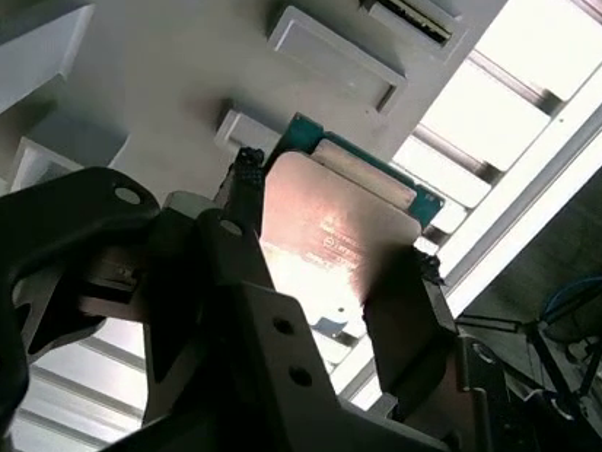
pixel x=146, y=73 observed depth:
25.0 cm
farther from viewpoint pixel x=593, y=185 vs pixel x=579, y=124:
pixel x=593, y=185
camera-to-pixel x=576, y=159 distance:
27.6 cm
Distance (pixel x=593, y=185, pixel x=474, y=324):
37.2 cm
